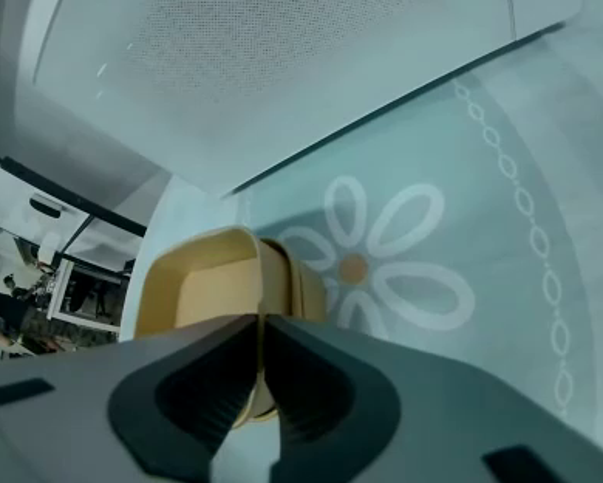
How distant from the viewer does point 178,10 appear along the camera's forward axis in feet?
0.297

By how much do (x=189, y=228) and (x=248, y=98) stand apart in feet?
0.773

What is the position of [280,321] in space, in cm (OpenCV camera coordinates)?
(-0.9, 3.6, 10.4)

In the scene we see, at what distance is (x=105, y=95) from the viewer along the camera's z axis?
0.427 ft

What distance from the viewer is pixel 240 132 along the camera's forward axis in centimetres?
19.3

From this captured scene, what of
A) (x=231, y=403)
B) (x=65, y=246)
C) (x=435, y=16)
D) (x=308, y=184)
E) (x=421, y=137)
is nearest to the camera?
(x=231, y=403)

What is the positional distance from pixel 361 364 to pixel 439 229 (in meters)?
0.113

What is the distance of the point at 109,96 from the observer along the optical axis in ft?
0.433

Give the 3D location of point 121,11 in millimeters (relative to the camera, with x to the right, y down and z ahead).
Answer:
(-113, -146, 79)

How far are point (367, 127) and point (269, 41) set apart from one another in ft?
0.401

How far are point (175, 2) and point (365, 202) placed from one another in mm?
198

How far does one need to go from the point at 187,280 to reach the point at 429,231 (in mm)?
209

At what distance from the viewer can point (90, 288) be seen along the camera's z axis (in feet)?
7.547

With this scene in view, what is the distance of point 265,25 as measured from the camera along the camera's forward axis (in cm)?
11.2

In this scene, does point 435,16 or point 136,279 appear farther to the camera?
point 136,279

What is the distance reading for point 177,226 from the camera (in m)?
0.358

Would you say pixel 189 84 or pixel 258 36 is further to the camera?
pixel 189 84

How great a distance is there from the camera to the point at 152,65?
0.120m

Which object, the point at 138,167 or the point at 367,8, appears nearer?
the point at 367,8

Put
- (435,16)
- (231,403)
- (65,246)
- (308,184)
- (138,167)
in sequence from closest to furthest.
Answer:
(231,403)
(435,16)
(308,184)
(138,167)
(65,246)

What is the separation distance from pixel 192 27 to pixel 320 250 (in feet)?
0.630

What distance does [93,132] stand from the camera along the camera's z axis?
0.600 m

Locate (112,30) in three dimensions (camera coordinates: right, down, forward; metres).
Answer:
(-0.126, -0.141, 0.087)
